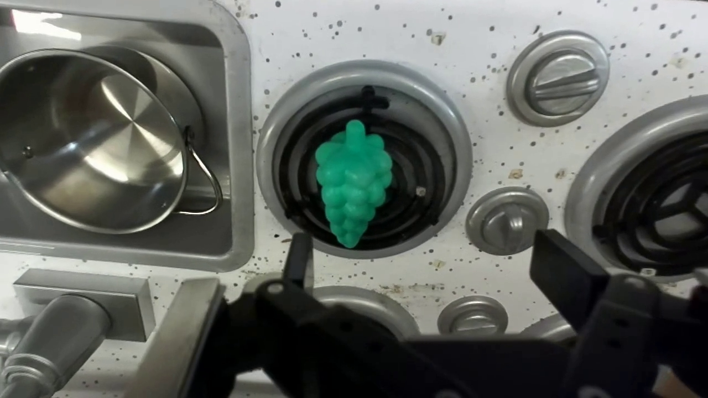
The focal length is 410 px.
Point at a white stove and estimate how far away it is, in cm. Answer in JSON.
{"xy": [456, 40], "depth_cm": 22.3}
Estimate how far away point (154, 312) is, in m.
0.335
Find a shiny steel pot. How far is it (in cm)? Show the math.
Location: (102, 122)
Edge pixels: (103, 46), (113, 233)
Apparent size = √((113 - 103)² + (233 - 46)²) = 187 px
Actual size ≈ 12.8 cm
Depth = focal length × actual size / apparent size = 410 × 12.8 / 187 = 28.1 cm
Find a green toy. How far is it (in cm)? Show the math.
Location: (355, 163)
Edge pixels: (321, 191), (391, 174)
Apparent size = √((391 - 321)² + (191 - 174)²) = 72 px
Actual size ≈ 3.9 cm
Depth = focal length × actual size / apparent size = 410 × 3.9 / 72 = 22.2 cm
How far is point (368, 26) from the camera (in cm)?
22.2
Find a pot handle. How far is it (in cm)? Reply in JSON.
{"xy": [190, 148], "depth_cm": 27.6}
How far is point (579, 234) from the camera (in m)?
0.268
